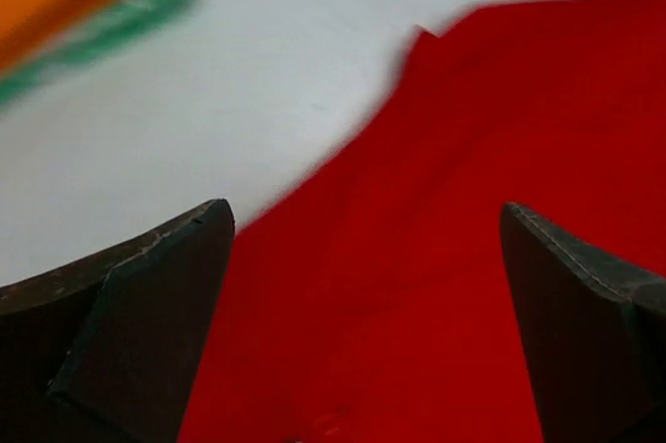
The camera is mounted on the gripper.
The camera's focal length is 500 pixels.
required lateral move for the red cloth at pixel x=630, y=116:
Right
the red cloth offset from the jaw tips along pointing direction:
7.0 in
